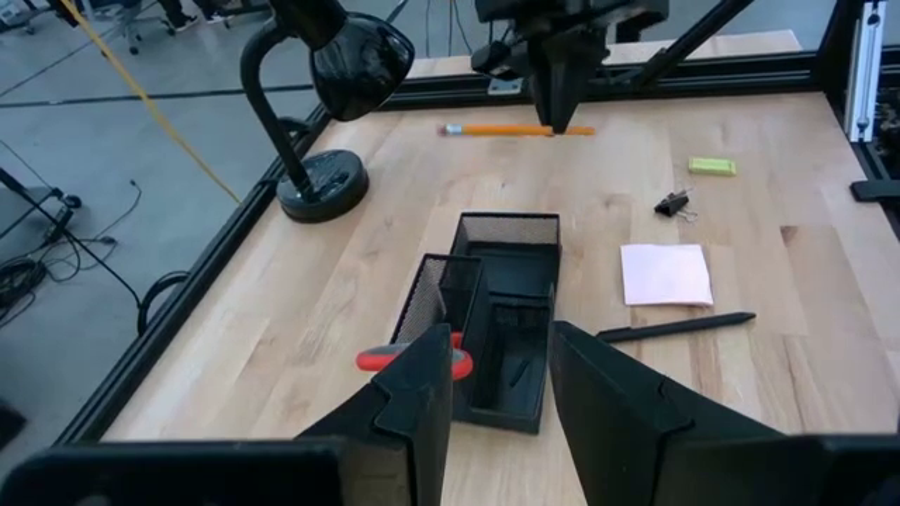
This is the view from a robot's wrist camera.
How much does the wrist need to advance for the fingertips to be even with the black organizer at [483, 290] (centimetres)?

Close to 25.2 cm.

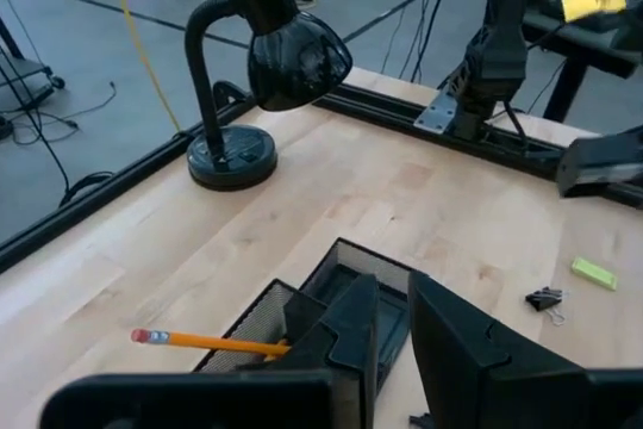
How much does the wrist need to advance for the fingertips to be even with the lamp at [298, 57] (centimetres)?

Close to 35.8 cm.

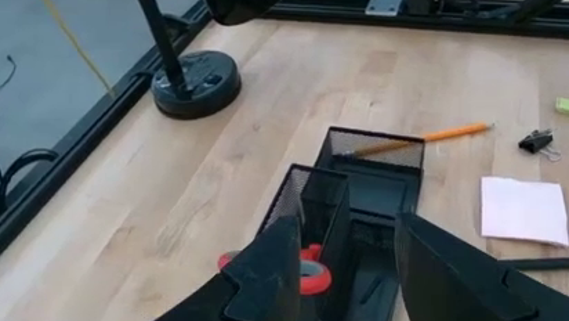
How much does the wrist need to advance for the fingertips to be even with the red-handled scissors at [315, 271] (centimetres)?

Close to 14.2 cm.

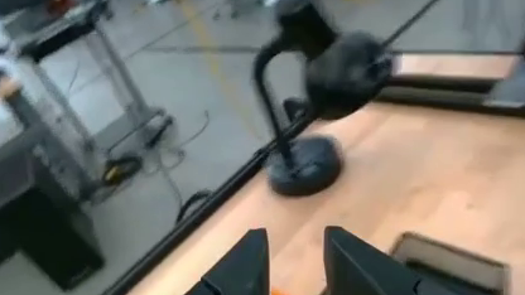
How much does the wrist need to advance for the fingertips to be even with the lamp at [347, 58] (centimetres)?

Close to 41.5 cm.

